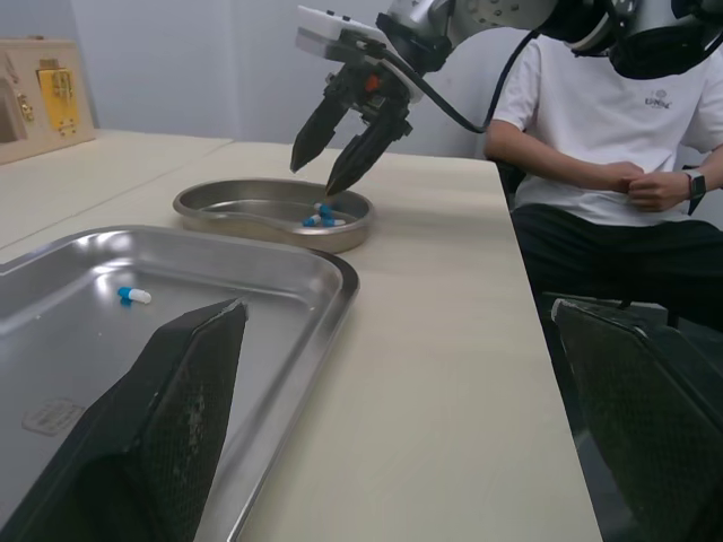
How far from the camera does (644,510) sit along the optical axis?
7.1 cm

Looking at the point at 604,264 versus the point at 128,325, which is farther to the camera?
the point at 604,264

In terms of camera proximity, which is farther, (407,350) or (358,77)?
(358,77)

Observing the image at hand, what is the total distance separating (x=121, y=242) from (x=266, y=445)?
22.8 cm

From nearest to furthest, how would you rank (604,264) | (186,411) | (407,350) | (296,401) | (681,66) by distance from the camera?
1. (186,411)
2. (296,401)
3. (407,350)
4. (681,66)
5. (604,264)

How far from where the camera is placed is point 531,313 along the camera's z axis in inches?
11.46

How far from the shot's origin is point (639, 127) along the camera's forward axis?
3.608 ft

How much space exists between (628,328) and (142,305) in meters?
0.268

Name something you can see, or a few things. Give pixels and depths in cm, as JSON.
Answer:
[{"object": "tray", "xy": [68, 374], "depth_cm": 21.6}, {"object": "person", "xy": [610, 148], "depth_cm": 113.2}]

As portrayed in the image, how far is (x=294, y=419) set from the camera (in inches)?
6.65

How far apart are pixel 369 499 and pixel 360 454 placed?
2.1 cm

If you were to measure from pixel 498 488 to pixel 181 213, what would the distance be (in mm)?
304

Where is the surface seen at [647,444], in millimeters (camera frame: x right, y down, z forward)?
(45, 27, 70)

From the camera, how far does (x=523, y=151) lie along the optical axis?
3.862 ft

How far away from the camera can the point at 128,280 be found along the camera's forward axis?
29.8 centimetres

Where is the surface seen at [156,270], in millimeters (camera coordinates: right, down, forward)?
(-146, -2, 310)

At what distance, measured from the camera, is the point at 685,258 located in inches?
37.37

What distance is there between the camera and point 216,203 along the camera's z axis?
42.8cm
